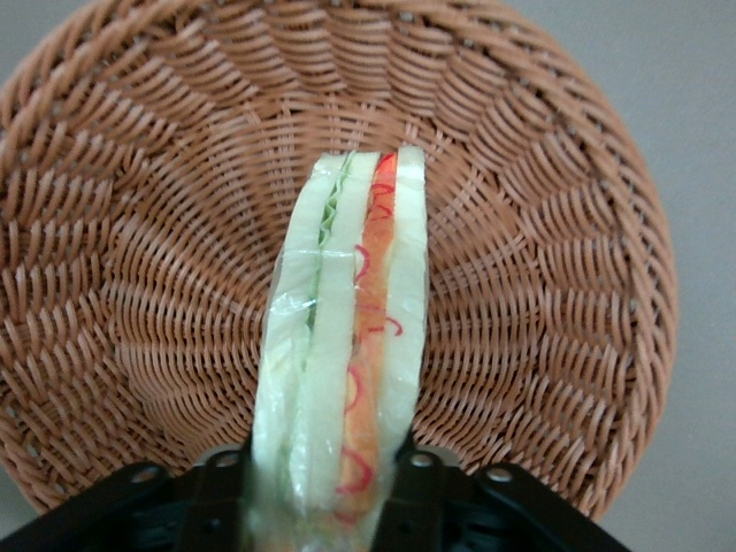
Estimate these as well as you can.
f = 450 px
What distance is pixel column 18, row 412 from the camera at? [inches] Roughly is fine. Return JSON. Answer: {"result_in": 8}
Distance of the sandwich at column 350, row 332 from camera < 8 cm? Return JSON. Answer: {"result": false}
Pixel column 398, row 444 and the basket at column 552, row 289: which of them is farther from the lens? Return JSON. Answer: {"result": "basket at column 552, row 289"}
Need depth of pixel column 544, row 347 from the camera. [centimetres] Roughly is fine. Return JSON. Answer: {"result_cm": 21}
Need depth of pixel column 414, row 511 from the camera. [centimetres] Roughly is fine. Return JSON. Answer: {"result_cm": 9}
